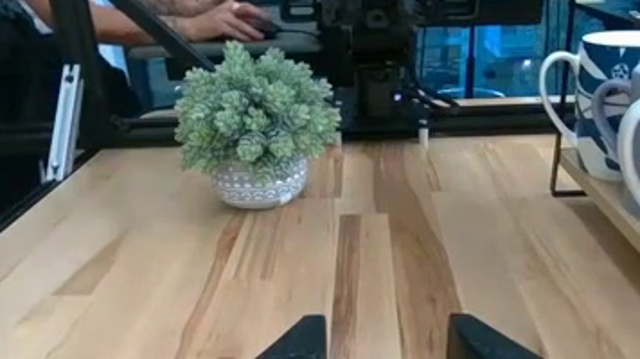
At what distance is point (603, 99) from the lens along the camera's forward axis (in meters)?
0.435

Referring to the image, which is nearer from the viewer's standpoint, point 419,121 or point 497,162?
point 497,162

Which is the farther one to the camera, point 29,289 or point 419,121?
point 419,121

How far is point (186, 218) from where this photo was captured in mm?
557

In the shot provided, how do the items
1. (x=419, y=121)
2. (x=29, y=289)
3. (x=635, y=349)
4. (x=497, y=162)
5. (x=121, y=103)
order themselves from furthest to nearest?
(x=121, y=103) > (x=419, y=121) > (x=497, y=162) > (x=29, y=289) > (x=635, y=349)

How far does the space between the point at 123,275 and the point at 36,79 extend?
499 mm

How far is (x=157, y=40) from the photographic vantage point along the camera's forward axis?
0.735 metres

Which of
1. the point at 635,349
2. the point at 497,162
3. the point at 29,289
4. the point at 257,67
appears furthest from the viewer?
the point at 497,162

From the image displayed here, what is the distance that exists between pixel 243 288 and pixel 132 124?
458 mm

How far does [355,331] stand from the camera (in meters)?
0.373

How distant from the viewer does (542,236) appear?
1.574ft

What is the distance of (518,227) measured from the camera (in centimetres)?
49.6

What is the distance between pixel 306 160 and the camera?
545 millimetres

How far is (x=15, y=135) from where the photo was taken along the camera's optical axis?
31.20 inches

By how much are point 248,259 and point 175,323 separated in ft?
0.313

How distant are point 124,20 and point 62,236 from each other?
0.356 m

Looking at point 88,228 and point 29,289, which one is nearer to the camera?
point 29,289

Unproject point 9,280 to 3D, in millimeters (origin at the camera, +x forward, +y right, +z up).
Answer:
(461, -245, -81)

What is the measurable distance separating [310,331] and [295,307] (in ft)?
1.039

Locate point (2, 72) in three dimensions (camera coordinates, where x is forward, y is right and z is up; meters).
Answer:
(0.822, -0.432, 0.144)

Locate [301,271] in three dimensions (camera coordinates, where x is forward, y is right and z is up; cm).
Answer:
(44.9, -1.4, -7.2)

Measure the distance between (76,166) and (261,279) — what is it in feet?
1.261

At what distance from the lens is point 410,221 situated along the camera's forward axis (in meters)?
0.520
